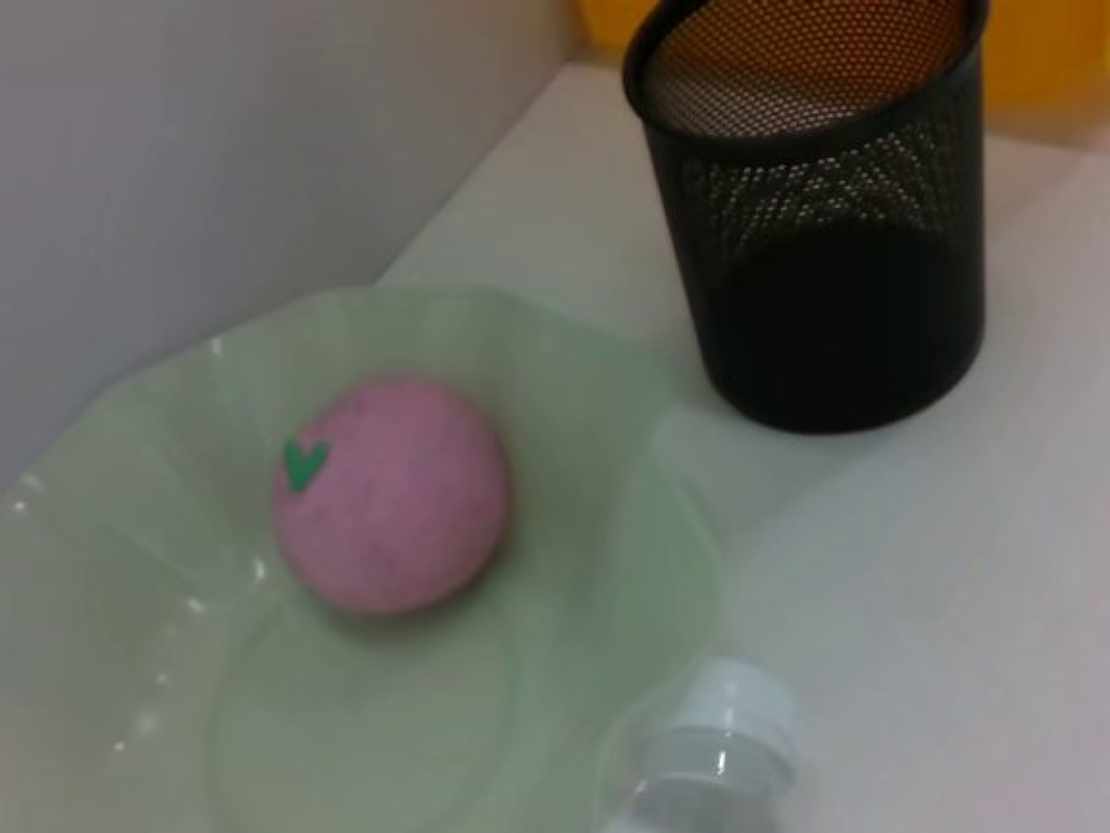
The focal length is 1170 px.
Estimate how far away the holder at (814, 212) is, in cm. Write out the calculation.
Physical size: about 7.8 cm
Edge pixels: (666, 217), (983, 217)
Size in pixels = 983 - 666 = 317 px
Distance = focal length * physical size / size in pixels = 1170 * 7.8 / 317 = 28.8 cm
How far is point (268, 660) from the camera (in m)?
0.34
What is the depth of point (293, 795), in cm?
30.7
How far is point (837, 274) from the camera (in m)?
0.28
